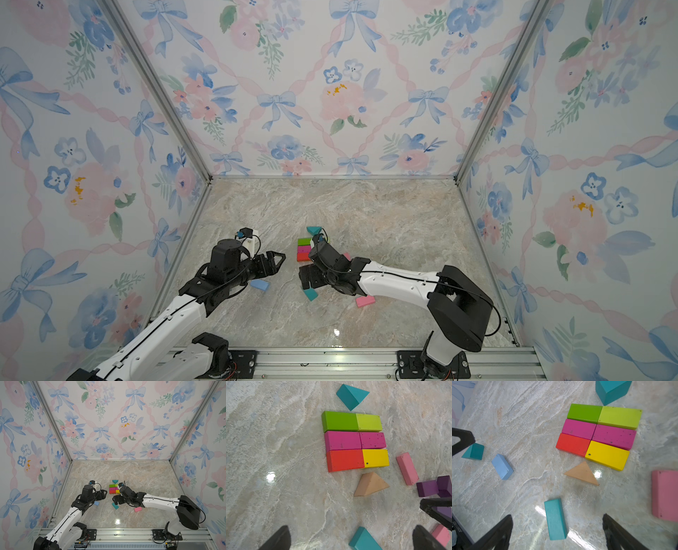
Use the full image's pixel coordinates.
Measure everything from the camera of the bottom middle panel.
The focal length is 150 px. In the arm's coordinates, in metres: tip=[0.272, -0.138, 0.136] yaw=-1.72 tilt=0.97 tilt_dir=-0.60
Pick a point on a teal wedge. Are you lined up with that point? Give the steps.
Teal wedge: at (351, 396)
Where the gripper would land if it went straight down: (299, 518)
Error right in the picture ≈ 0.059 m
Error up in the picture ≈ 0.180 m
Picture right, in the arm's axes = (cos(yaw), sin(yaw)) = (cos(-1.72), sin(-1.72)) = (-0.149, -0.989)
Picture up, in the arm's axes = (-sin(yaw), cos(yaw)) = (0.989, -0.149)
Move = error right * picture right + error up * picture up = 0.059 * (-0.149, -0.989) + 0.180 * (0.989, -0.149) = (0.169, -0.085) m
Goal = tip + move = (0.272, -0.138) + (0.169, -0.085) = (0.441, -0.223) m
Distance to move = sqrt(0.169^2 + (-0.085)^2) = 0.189 m
Lined up (within 0.02 m)? 0.189 >= 0.02, so no
